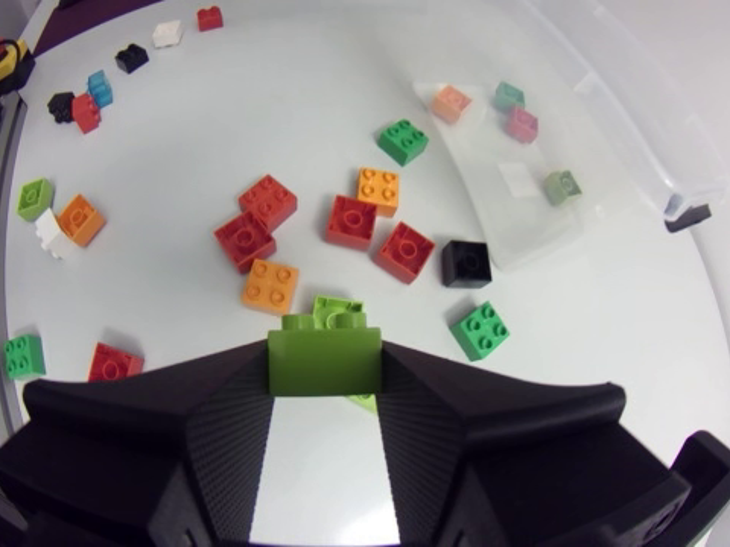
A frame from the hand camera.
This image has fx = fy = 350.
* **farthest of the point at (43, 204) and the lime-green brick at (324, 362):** The point at (43, 204)
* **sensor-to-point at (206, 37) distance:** 32.2 cm
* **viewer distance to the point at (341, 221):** 25.0 cm
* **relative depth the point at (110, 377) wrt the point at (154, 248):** -5.2 cm
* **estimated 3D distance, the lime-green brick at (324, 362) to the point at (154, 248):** 20.7 cm
